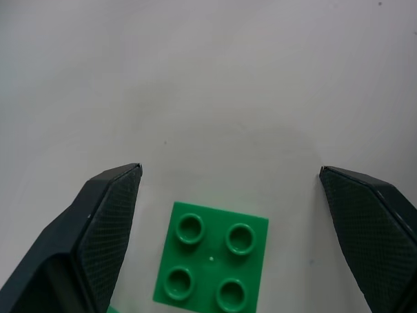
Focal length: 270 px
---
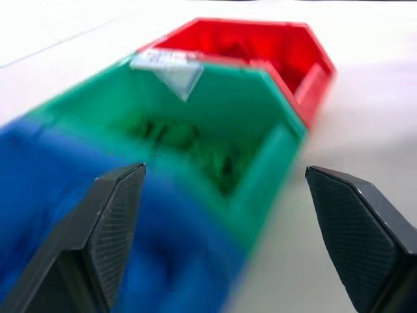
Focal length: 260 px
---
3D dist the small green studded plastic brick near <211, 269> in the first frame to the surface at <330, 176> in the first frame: 0.050 m.
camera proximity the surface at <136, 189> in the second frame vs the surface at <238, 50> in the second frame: The surface at <136, 189> in the second frame.
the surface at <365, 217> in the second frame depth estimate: 0.066 m.
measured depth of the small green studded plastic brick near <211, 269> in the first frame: 0.080 m.
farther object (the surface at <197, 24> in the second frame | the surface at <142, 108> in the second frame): The surface at <197, 24> in the second frame.
